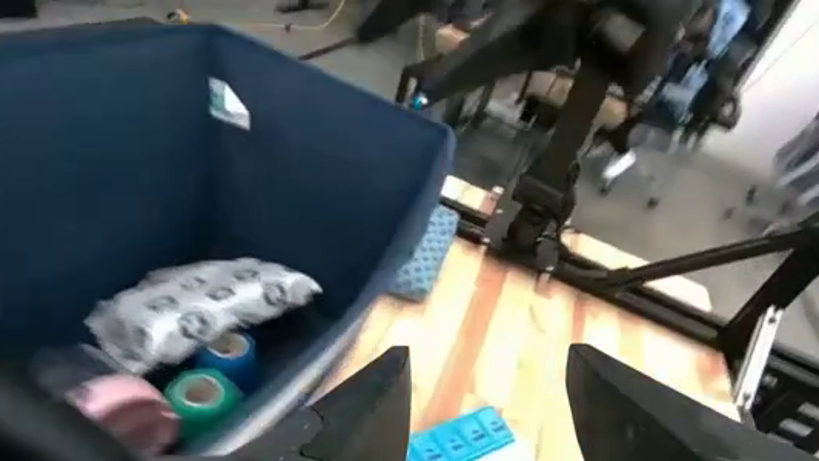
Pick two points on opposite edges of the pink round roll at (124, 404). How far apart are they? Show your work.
Real size ≈ 7.5 cm
Endpoints: (89, 379), (173, 439)
Apparent size = √((173 - 89)² + (439 - 379)²) = 103 px
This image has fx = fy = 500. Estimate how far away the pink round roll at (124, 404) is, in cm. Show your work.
Depth = focal length · real size / apparent size = 500 · 7.5 / 103 = 36.4 cm
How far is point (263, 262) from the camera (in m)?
0.558
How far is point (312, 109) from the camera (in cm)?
46.3
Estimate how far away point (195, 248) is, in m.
0.539
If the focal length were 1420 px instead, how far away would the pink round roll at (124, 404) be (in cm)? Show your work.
Depth = focal length · real size / apparent size = 1420 · 7.5 / 103 = 103.4 cm
